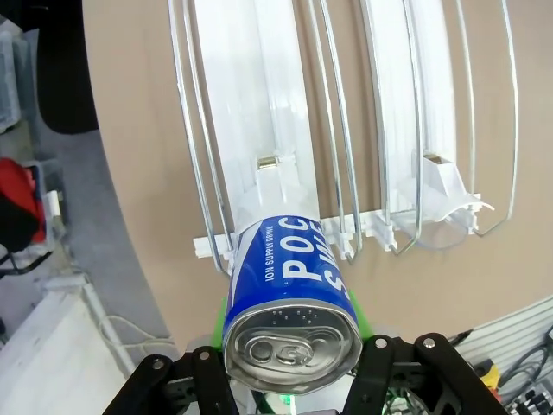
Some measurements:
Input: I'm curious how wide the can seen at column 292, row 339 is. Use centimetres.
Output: 4.5 centimetres
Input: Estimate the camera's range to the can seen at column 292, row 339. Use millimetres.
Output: 105 millimetres
